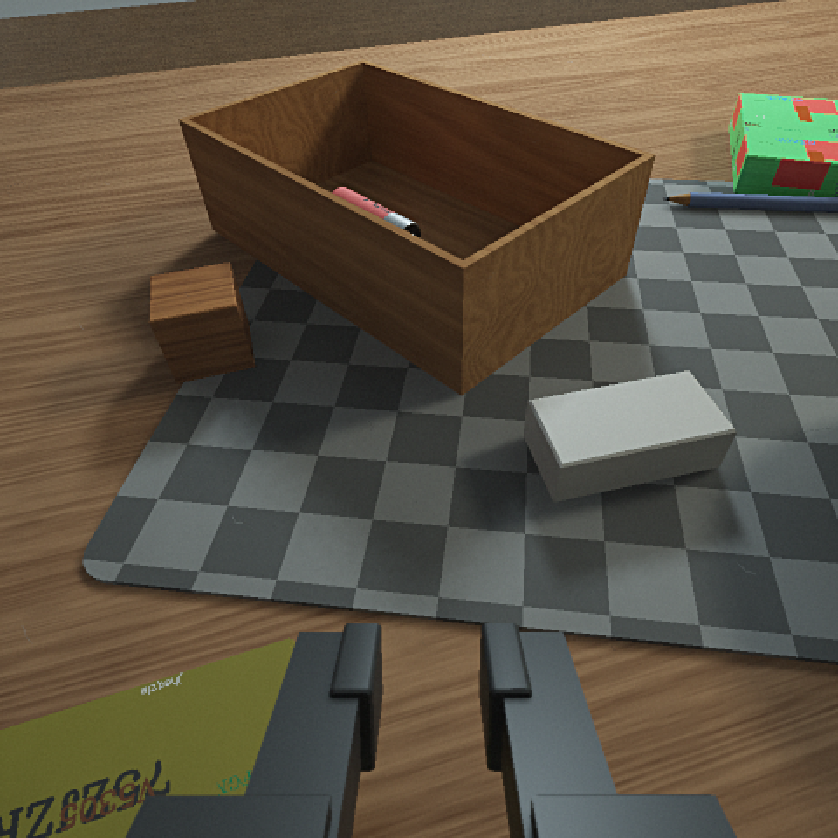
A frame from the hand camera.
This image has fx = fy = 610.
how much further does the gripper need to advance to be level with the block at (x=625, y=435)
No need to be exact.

12 cm

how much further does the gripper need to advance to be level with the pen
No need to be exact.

30 cm

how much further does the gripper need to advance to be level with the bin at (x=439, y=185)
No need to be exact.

34 cm

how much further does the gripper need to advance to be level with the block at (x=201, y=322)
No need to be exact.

17 cm

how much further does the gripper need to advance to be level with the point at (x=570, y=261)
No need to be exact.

20 cm

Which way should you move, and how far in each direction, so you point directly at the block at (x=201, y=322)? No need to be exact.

left: 10 cm, up: 4 cm

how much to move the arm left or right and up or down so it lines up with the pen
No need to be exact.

right: 21 cm, up: 10 cm

